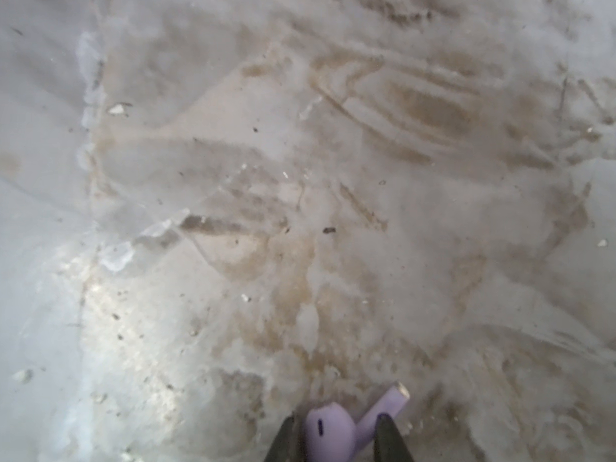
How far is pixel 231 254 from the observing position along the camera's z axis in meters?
0.096

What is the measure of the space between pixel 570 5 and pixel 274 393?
15.0cm

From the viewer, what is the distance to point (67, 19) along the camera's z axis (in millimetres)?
94

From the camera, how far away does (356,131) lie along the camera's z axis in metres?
0.100

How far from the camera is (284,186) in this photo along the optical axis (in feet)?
0.321

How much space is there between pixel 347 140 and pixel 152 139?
53mm

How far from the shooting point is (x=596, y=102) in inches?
4.22

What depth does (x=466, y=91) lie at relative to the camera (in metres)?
0.103

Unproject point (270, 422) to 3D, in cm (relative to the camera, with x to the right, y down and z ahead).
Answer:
(-1.0, 5.2, 9.6)

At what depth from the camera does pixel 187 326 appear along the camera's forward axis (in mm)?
95

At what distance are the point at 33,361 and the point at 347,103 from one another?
0.346 feet

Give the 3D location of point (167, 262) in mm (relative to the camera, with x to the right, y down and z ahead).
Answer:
(-37, 8, 95)

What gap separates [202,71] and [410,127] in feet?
0.201

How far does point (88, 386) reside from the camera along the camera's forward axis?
0.093 meters

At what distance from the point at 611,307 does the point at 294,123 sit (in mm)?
122

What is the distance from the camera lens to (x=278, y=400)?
97 mm

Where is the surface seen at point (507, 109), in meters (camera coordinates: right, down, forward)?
(0.065, -0.037, 0.104)

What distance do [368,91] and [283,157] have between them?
0.104ft
